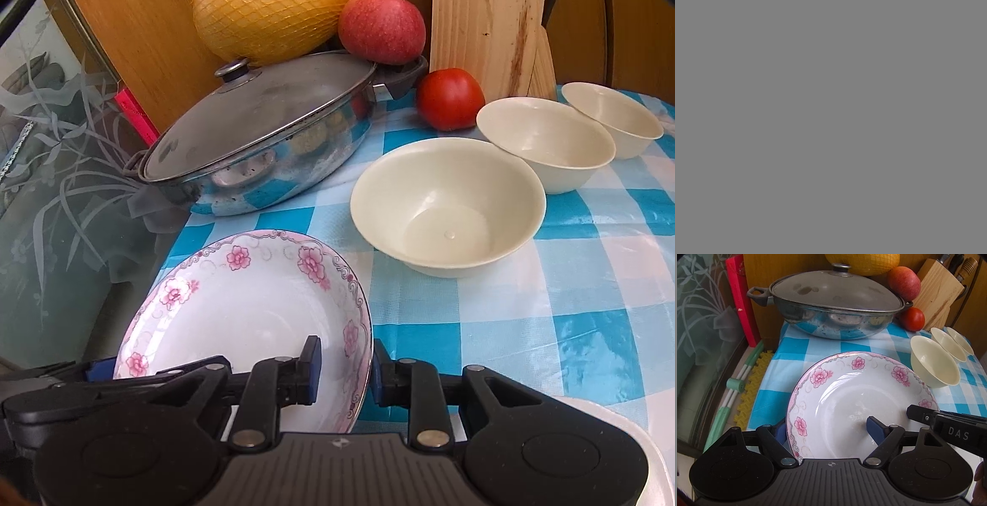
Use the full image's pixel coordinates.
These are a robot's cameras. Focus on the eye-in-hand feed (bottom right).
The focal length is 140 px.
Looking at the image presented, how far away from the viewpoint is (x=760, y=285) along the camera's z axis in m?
0.342

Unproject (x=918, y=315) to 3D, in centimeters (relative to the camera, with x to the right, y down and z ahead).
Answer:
(20.6, -16.5, 27.1)

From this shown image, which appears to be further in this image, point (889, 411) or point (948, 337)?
point (948, 337)

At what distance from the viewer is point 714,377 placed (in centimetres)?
44.6

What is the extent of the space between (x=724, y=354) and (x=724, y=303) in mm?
219

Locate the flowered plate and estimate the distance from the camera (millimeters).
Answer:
[851, 401], 169 millimeters

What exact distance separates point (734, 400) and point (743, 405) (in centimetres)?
5.6

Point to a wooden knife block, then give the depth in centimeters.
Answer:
[937, 293], 24.0 centimeters

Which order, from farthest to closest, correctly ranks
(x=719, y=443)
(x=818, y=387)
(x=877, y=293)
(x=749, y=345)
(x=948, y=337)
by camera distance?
(x=749, y=345), (x=948, y=337), (x=877, y=293), (x=818, y=387), (x=719, y=443)

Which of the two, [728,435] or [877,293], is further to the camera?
[877,293]

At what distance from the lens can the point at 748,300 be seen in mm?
457

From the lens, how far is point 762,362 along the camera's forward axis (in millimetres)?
583

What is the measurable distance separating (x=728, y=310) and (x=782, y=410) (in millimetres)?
578

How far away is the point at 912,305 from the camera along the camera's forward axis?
262 mm

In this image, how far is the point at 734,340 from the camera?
0.532 m

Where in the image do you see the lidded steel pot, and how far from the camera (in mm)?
(832,310), 166 mm

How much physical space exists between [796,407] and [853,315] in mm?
135

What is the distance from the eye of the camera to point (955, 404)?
7.82 inches

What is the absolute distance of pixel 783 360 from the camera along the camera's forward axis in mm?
211

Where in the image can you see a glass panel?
(700,331)

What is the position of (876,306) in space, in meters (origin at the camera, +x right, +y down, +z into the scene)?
(0.063, -0.112, 0.178)
